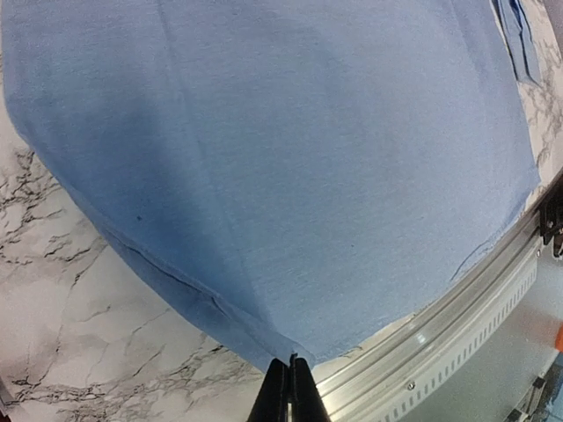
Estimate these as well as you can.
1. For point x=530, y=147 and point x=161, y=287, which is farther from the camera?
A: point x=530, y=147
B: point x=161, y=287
A
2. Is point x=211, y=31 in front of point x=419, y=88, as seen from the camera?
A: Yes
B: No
A
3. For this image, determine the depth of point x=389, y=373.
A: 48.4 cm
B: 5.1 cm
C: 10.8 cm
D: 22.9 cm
D
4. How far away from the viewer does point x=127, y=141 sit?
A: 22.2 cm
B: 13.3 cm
B
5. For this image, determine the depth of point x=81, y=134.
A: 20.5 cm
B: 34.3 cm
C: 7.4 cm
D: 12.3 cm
D
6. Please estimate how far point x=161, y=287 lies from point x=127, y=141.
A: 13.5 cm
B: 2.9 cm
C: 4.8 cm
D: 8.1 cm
D
